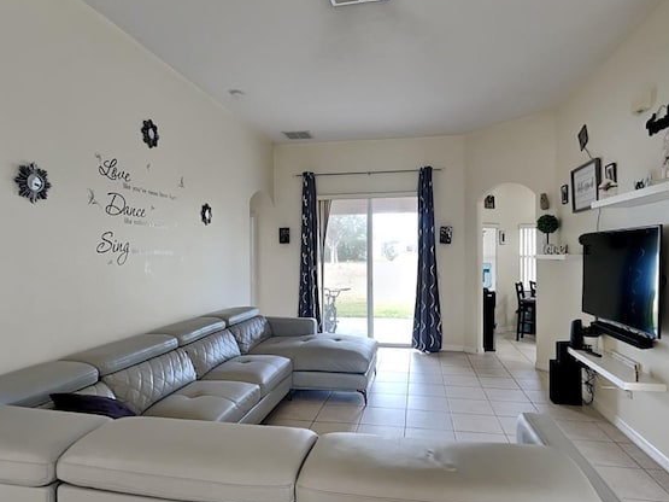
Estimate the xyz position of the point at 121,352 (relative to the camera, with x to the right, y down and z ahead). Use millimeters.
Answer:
(-1306, 625, 2453)

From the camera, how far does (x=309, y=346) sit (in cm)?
378

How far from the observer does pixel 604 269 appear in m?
3.11

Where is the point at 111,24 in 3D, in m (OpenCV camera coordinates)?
(-1.55, -1.58, 2.82)

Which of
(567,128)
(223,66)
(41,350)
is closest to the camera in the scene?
(41,350)

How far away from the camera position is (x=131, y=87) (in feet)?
10.0

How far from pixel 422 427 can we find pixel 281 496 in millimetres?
2418

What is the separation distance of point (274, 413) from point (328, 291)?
2.84m

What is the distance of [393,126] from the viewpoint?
522 cm

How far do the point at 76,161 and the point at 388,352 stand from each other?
4384mm

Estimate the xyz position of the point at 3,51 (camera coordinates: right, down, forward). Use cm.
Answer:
(-170, -103, 208)

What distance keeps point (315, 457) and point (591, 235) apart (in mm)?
3247

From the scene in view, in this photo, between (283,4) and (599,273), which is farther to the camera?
(599,273)

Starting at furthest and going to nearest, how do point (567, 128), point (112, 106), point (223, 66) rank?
point (567, 128) > point (223, 66) > point (112, 106)

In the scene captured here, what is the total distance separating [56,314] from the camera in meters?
2.39

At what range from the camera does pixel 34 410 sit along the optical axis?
4.99 ft

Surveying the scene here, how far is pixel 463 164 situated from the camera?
566cm

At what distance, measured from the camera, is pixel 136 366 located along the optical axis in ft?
8.21

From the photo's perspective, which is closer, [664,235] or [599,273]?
[664,235]

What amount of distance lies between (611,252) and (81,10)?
4049 millimetres

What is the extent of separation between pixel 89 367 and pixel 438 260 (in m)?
4.56

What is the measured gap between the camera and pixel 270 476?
3.57 ft

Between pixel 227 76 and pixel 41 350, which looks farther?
pixel 227 76
